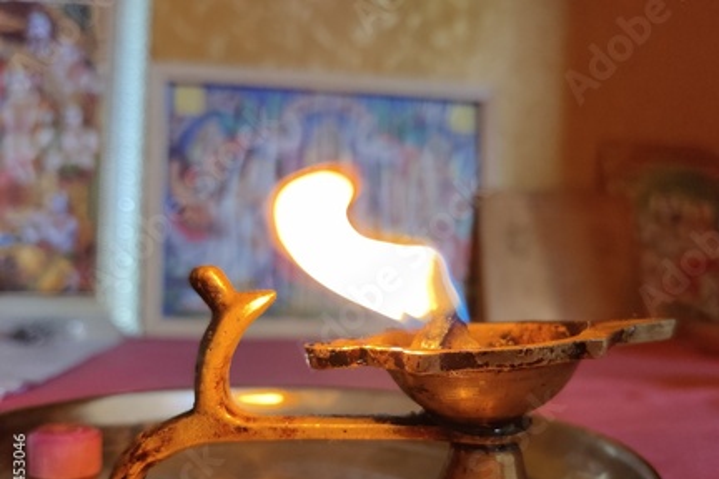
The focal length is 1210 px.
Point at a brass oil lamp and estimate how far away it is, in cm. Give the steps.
Location: (455, 401)
Edges: (145, 431), (664, 336)
Span in pixels = √((664 - 145)² + (431 - 336)²) = 528 px
True span ≈ 13.9 cm
Depth = focal length × true span / span in pixels = 1210 × 13.9 / 528 = 31.9 cm
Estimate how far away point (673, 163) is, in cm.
88.3
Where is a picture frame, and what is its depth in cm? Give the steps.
Location: (280, 140)
Edges: (143, 217), (486, 140)
Span in pixels = √((486 - 143)² + (217 - 140)²) = 352 px
True span ≈ 24.9 cm
Depth = focal length × true span / span in pixels = 1210 × 24.9 / 352 = 85.6 cm
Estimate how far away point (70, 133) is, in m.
0.845
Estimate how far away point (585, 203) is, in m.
0.851
